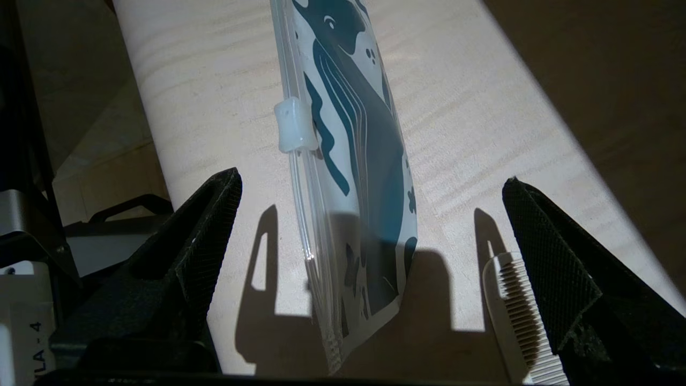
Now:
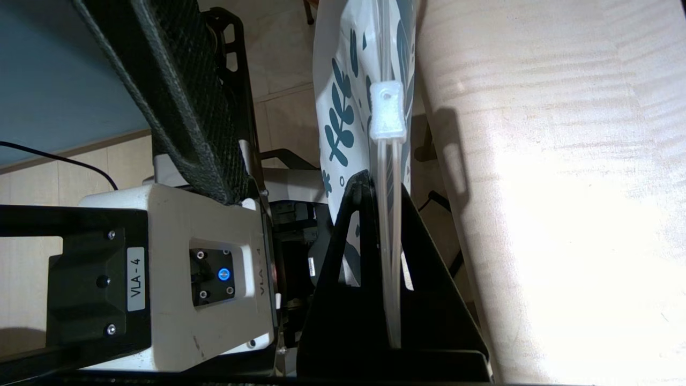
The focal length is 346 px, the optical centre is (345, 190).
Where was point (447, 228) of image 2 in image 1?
hidden
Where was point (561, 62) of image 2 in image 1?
[258, 15]
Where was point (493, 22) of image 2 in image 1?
out of view
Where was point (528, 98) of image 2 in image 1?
[221, 64]
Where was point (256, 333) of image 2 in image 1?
out of view
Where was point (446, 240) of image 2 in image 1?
hidden
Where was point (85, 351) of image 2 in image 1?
out of view
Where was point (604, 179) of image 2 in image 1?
hidden
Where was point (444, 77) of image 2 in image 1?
[133, 58]
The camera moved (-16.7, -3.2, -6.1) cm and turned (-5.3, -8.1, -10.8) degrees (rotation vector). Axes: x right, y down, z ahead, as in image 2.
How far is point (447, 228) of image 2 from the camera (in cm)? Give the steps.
Same point in image 1: hidden, so can't triangulate
Estimated depth ≈ 101.2 cm
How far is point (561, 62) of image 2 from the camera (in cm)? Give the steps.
Same point in image 1: (258, 15)
Lens distortion: small
Corrected for the turn = (258, 15) rotated by (5.3, 8.1, 10.8) degrees = (343, -33)
Parallax in x = 343 - 561 = -218 px
Pixels from centre = 343 - 345 = -2 px
Depth = (focal length · move right - pixels from centre · move ahead) / parallax = (346 · (-16.7) - (-2) · (-6.1)) / (-218) = (-5778.2 - 12.2) / (-218) = -5790.4 / (-218) = 26.6 cm
